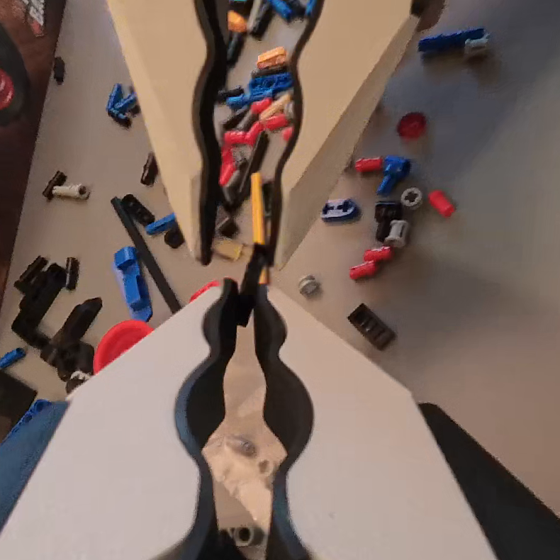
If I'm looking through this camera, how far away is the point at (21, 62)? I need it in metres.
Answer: approx. 0.337 metres
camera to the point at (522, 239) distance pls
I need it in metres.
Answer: approx. 0.196 metres
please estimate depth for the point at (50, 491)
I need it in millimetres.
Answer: approx. 73 millimetres
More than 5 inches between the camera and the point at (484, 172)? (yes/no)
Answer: yes
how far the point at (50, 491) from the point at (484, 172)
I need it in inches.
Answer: approx. 7.3 inches
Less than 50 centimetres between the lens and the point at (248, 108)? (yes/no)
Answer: yes
